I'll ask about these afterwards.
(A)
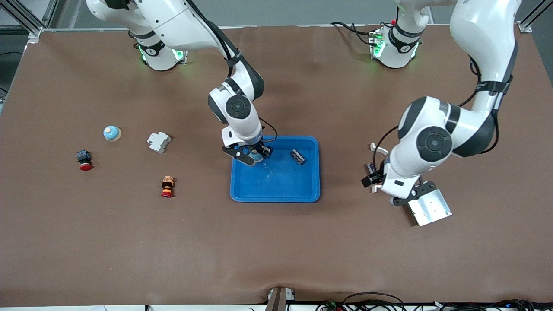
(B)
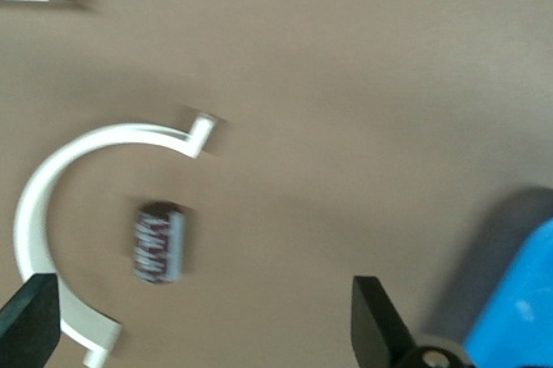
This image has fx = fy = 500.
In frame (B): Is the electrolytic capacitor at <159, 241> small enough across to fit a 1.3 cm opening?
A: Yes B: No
B
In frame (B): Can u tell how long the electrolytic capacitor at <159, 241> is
5 cm
